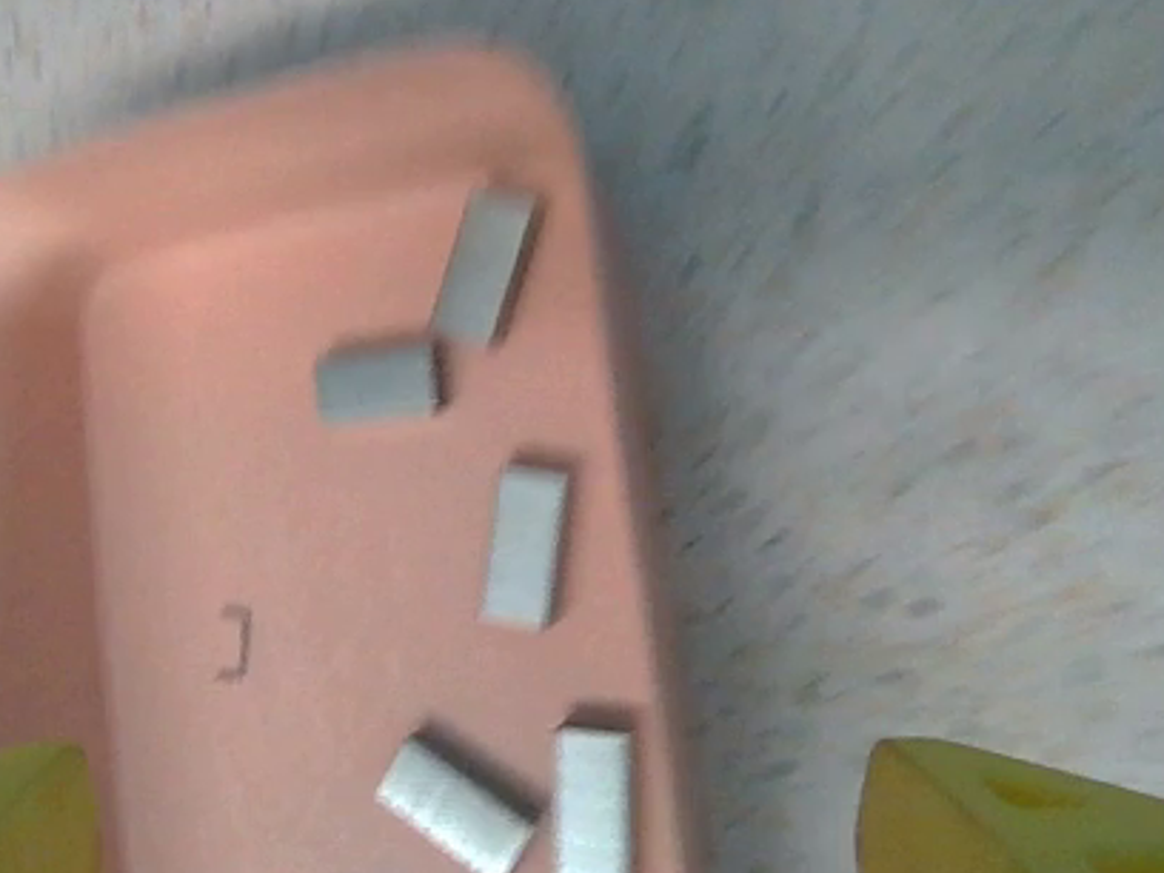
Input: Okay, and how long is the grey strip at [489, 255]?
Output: 28 mm
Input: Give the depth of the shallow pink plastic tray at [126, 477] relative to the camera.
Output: 231 mm
